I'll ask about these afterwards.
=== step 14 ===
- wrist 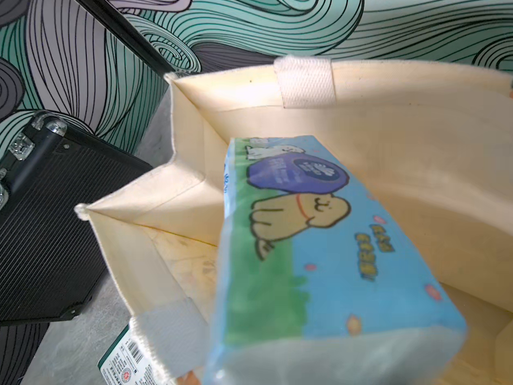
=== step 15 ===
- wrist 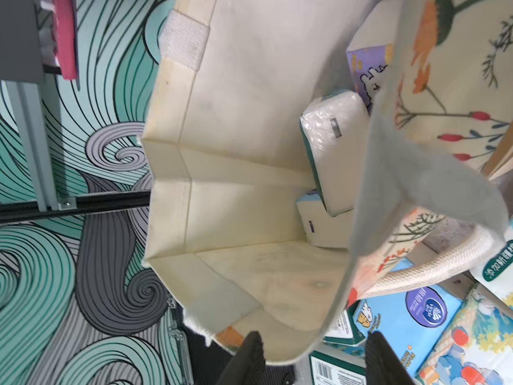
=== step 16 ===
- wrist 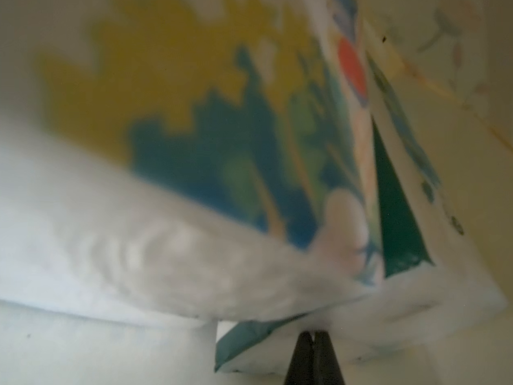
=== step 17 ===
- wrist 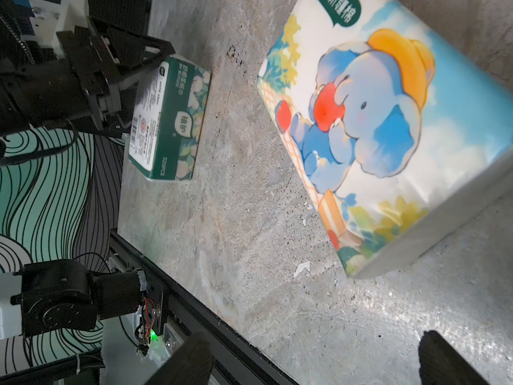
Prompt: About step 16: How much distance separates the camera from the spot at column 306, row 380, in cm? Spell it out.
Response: Seven centimetres.

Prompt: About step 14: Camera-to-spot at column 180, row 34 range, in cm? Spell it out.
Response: Fifty-eight centimetres.

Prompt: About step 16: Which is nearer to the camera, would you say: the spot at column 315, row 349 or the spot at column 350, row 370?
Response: The spot at column 315, row 349.

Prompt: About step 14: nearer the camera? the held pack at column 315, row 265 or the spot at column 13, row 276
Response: The held pack at column 315, row 265.

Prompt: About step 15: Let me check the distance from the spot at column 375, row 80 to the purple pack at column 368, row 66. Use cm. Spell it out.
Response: One centimetre.

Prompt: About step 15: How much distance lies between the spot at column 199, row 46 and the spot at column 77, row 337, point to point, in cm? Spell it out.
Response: Sixty-one centimetres.

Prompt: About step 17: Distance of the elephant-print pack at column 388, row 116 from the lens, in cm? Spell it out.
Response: Eleven centimetres.

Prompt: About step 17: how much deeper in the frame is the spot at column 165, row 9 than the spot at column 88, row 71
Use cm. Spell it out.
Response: Twenty-one centimetres.

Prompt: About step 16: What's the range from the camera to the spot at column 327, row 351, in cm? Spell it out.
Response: Eight centimetres.

